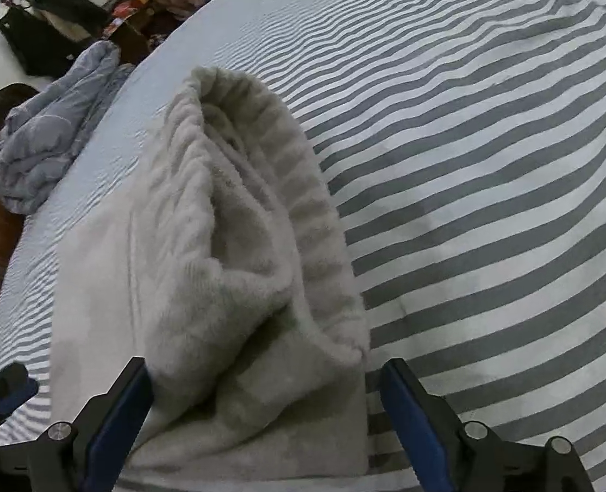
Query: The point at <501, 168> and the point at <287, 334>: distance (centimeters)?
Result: 11.0 cm
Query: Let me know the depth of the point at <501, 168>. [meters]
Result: 0.121 m
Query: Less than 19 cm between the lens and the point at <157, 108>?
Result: nope
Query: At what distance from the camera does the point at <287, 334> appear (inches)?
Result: 3.9 in
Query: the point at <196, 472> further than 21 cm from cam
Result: nope
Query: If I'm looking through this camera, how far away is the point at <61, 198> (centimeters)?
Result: 70.4 cm
